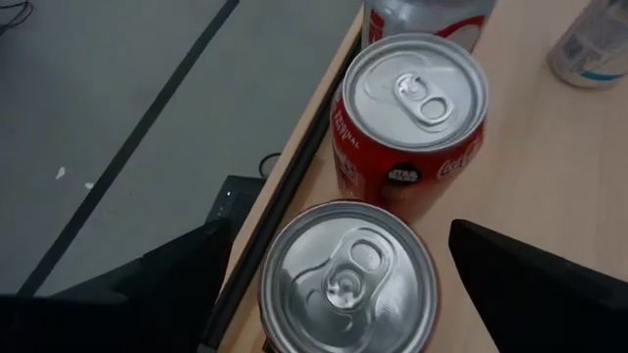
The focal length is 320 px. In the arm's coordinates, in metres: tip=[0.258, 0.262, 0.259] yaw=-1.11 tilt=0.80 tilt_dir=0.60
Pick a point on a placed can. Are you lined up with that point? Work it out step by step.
Placed can: at (347, 280)
Where the gripper would land, going straight down: (345, 234)
Error right in the picture ≈ 0.000 m
Error up in the picture ≈ -0.016 m
Picture right, in the arm's axes = (cos(yaw), sin(yaw)) = (cos(-1.11), sin(-1.11)) = (0.445, -0.896)
Picture up, in the arm's axes = (-sin(yaw), cos(yaw)) = (0.896, 0.445)
Move = error right × picture right + error up × picture up = 0.000 × (0.445, -0.896) + (-0.016) × (0.896, 0.445) = (-0.014, -0.007) m
New position = tip + move = (0.258, 0.262) + (-0.014, -0.007) = (0.244, 0.255) m
Length of the move = √((-0.014)² + (-0.007)²) = 0.016 m
Lined up (within 0.02 m)? 0.016 < 0.02, so yes
